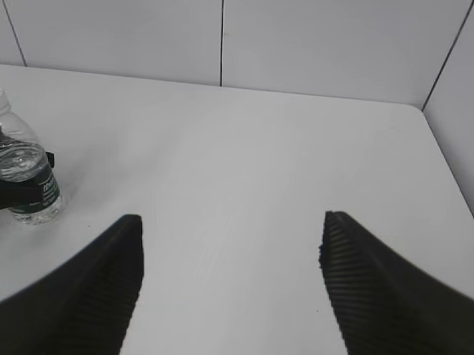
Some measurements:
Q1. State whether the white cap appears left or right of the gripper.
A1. left

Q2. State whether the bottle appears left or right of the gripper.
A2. left

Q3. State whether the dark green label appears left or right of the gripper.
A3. left

